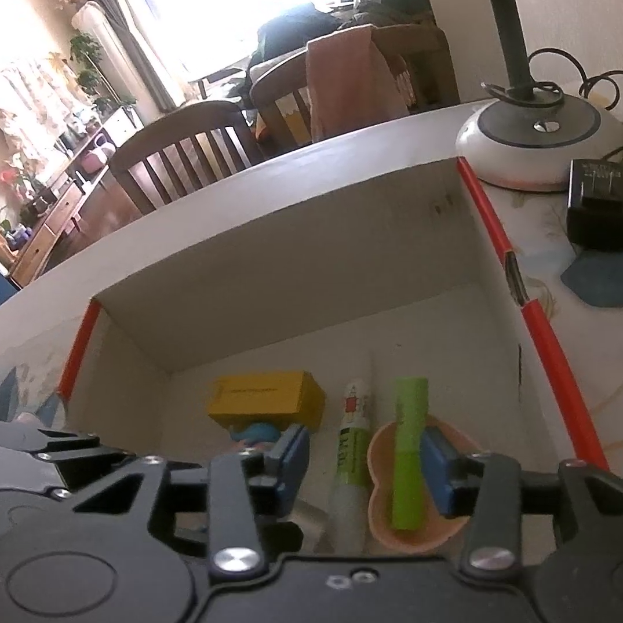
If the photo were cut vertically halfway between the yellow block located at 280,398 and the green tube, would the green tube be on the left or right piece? Right
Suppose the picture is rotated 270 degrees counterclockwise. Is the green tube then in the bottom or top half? Bottom
